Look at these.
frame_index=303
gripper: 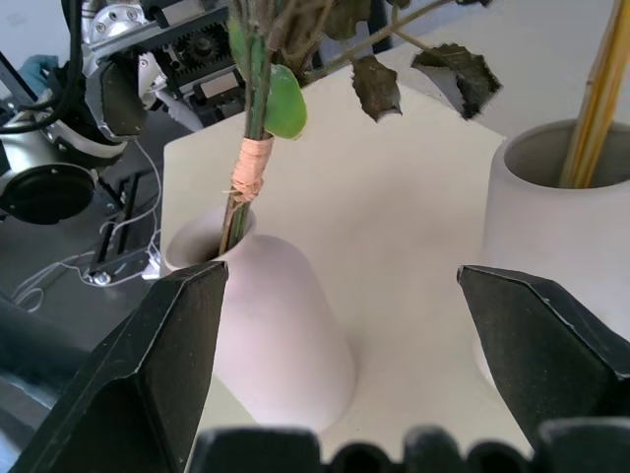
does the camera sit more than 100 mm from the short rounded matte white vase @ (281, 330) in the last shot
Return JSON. {"estimate": true}
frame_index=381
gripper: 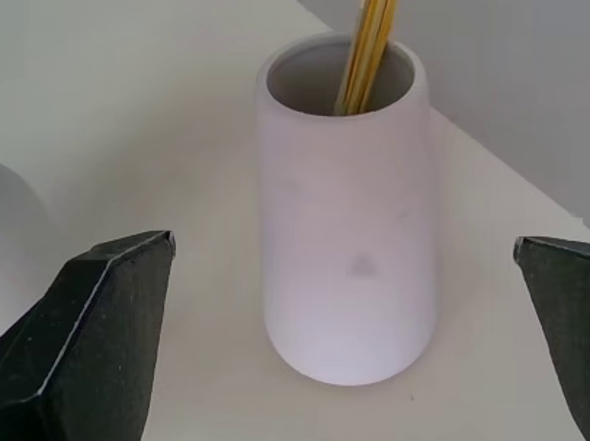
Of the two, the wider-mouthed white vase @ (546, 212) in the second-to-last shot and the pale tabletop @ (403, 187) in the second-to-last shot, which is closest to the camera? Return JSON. {"estimate": "wider-mouthed white vase"}
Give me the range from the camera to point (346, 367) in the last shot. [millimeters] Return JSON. {"estimate_mm": 250}
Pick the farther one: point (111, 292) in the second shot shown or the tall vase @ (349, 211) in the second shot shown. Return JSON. {"estimate": "tall vase @ (349, 211) in the second shot shown"}
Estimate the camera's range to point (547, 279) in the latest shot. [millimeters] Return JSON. {"estimate_mm": 95}
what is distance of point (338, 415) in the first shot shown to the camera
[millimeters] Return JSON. {"estimate_mm": 238}
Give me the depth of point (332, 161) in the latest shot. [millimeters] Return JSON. {"estimate_mm": 186}
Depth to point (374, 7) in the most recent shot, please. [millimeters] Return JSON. {"estimate_mm": 198}
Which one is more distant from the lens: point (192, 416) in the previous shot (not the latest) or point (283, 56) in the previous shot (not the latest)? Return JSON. {"estimate": "point (283, 56) in the previous shot (not the latest)"}
